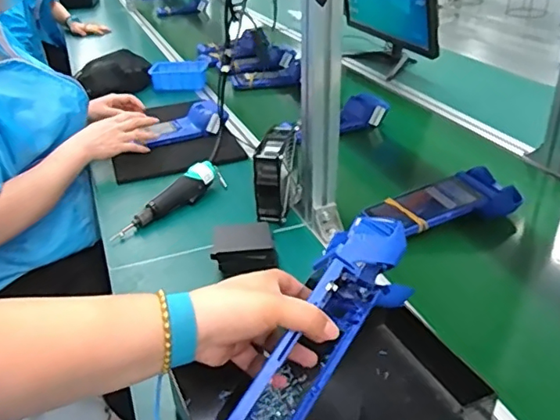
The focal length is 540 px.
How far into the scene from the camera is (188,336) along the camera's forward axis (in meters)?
0.422

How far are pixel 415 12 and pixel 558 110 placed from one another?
784 mm

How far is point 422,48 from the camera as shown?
52.95 inches

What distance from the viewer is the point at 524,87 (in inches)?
56.62

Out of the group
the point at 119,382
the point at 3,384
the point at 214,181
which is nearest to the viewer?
the point at 3,384

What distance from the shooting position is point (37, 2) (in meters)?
1.944

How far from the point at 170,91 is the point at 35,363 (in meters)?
1.087

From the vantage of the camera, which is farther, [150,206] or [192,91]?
[192,91]

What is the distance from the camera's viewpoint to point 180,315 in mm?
420

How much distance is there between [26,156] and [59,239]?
16.8 centimetres

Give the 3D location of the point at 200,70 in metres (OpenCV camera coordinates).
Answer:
(-0.208, -0.364, 1.392)

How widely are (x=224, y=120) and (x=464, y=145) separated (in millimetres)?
619

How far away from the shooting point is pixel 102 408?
1.327 metres

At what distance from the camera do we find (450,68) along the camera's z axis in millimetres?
1501

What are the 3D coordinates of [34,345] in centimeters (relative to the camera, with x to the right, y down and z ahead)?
(-17.4, 9.6, 37.7)

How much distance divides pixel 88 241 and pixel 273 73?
2.292 feet

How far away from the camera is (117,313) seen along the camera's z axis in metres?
0.405

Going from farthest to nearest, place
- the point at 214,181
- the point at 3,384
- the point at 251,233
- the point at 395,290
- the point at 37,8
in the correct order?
1. the point at 37,8
2. the point at 214,181
3. the point at 251,233
4. the point at 395,290
5. the point at 3,384

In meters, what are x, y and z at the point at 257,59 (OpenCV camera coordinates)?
(-0.065, -0.427, 1.527)

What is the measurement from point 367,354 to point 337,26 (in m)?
0.403

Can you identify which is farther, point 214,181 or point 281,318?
point 214,181

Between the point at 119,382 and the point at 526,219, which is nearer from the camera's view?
the point at 119,382

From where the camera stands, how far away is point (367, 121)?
1145 mm
